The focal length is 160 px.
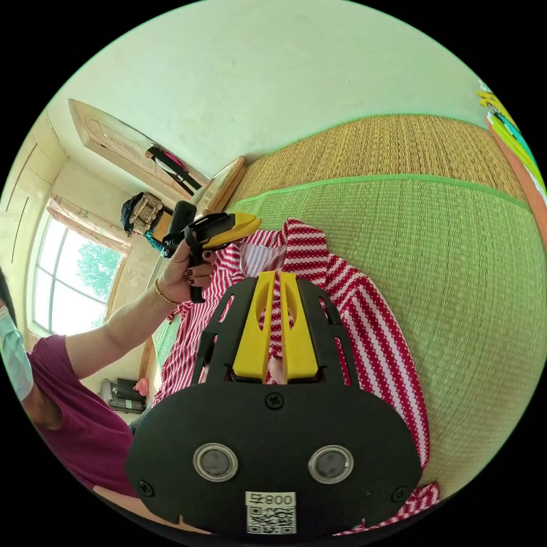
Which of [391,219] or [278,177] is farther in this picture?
[278,177]

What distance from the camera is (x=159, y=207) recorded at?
6.554ft

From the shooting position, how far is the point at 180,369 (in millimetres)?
461

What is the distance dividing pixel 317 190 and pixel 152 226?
108.49 inches

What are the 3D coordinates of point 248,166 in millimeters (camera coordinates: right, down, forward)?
(-151, -667, 799)

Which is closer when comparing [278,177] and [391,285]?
[391,285]

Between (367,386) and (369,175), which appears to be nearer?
(367,386)

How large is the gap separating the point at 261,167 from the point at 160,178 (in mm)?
1887

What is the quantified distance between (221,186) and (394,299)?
0.81 metres

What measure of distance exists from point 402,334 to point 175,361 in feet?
2.31

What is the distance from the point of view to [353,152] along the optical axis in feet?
1.05

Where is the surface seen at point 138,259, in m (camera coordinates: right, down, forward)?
(-2.869, -0.400, 2.636)

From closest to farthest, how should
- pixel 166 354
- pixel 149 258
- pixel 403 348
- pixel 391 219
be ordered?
pixel 403 348 → pixel 391 219 → pixel 166 354 → pixel 149 258

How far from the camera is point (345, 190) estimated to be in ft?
1.00

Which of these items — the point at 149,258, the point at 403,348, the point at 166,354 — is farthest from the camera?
the point at 149,258

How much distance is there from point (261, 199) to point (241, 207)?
133mm

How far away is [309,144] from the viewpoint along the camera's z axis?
46.8 centimetres

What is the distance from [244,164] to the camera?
31.29 inches

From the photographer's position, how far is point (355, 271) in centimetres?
22.7

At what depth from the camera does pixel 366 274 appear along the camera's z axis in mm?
227

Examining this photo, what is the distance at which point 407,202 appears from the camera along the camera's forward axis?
8.09 inches

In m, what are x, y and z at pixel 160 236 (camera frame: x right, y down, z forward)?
(-1.886, -0.696, 2.211)

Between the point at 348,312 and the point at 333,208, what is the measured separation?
0.23 m
